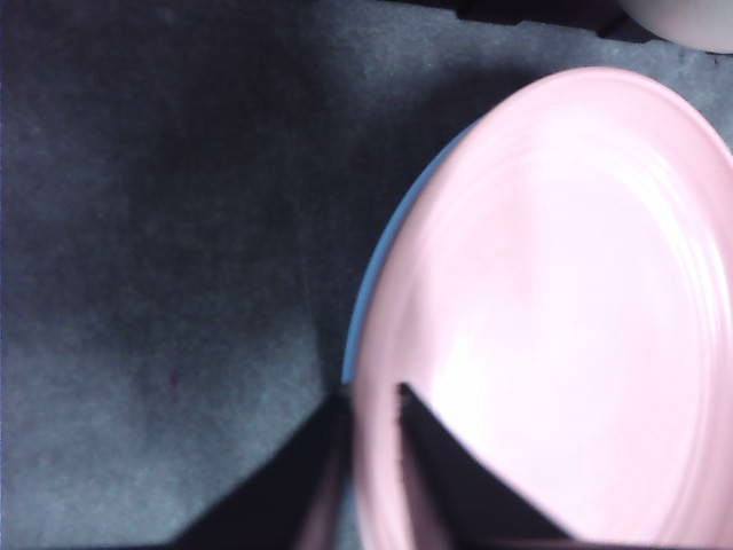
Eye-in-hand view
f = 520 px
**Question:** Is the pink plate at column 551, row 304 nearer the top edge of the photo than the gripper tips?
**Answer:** Yes.

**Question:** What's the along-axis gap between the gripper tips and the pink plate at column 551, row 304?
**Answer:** 7.3 cm.

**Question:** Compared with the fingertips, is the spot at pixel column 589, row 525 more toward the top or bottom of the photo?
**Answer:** Bottom.

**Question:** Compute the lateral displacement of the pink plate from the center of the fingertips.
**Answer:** Right 6.4 cm.

